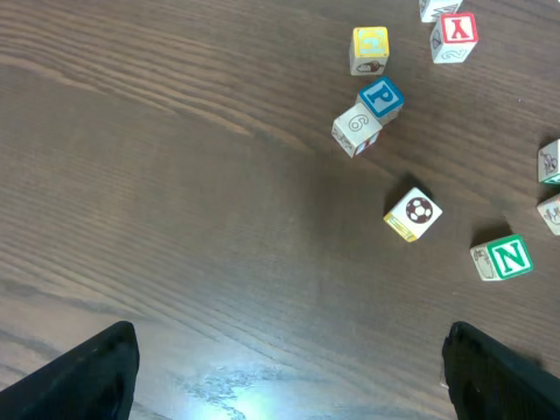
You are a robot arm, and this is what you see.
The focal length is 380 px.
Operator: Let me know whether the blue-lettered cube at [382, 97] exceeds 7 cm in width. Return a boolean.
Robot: false
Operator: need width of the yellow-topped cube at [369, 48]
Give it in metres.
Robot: 0.03 m
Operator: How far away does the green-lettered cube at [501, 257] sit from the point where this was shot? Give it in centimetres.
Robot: 29 cm
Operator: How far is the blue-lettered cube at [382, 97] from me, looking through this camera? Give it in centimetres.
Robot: 32 cm
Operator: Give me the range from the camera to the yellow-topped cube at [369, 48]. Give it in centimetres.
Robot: 33 cm
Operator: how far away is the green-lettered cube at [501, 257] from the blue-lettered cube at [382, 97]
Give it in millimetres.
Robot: 161 mm
